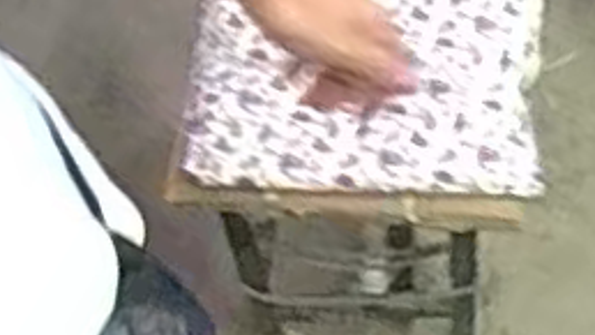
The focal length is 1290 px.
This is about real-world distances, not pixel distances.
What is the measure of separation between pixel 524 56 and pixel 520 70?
0.052ft

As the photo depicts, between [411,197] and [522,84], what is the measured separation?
0.160m

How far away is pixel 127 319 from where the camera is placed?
0.678 metres

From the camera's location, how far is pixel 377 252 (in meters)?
1.559

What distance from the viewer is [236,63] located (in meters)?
1.261

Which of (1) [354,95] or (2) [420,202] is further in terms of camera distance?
(2) [420,202]

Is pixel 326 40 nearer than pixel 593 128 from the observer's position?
Yes

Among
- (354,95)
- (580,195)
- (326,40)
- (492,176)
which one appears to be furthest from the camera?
(580,195)

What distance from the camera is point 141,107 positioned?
6.290ft

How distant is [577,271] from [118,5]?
30.96 inches

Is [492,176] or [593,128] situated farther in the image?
[593,128]

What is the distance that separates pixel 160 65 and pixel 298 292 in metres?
0.596

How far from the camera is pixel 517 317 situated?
5.242ft

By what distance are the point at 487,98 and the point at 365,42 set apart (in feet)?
1.595

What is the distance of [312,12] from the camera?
2.368 feet

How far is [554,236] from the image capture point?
64.63 inches

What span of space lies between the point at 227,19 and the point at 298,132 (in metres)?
0.152

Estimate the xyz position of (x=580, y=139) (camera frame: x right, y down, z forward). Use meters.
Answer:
(0.387, -0.038, 1.747)

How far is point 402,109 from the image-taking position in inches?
47.15

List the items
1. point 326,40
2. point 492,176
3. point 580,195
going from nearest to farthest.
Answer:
point 326,40 → point 492,176 → point 580,195

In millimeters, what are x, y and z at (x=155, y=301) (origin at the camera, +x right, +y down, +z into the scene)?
(-74, 71, 688)

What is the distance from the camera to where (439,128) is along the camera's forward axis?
3.907ft

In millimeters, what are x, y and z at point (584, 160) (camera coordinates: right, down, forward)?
(388, -10, 1723)
